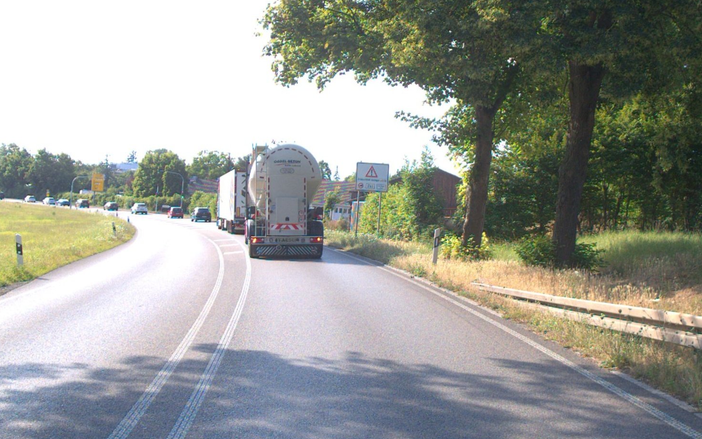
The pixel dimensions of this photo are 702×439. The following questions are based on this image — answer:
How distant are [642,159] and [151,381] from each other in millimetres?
26890

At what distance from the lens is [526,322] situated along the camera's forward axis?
11.4 meters

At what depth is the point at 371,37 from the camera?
689 inches

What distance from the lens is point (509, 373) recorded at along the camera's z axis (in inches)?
303

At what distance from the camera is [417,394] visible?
6.68 meters

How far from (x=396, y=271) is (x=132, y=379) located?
14.1 meters

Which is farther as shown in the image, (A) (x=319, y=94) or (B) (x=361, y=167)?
(B) (x=361, y=167)

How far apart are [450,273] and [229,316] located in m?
7.14

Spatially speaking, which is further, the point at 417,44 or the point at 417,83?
the point at 417,83

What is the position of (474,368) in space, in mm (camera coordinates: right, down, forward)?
(1265, 1452, 7948)

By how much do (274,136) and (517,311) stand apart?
15.5 meters

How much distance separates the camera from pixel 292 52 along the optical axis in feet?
66.4

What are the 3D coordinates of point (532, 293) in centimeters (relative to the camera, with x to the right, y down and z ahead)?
(293, 113, 1251)

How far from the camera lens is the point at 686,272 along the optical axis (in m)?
13.1

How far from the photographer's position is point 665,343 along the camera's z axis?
8.81 m

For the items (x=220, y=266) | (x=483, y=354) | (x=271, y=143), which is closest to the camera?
(x=483, y=354)

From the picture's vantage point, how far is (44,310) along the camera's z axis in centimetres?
1211

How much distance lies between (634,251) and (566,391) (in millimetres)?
12160

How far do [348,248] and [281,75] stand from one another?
43.7 ft

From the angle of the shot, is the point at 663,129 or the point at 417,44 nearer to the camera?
the point at 417,44

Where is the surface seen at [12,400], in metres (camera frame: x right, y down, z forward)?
(-2.76, 1.40, 6.29)

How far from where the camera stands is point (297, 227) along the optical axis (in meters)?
25.7

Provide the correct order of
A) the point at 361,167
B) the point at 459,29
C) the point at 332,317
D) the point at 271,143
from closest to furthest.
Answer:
the point at 332,317 < the point at 459,29 < the point at 271,143 < the point at 361,167
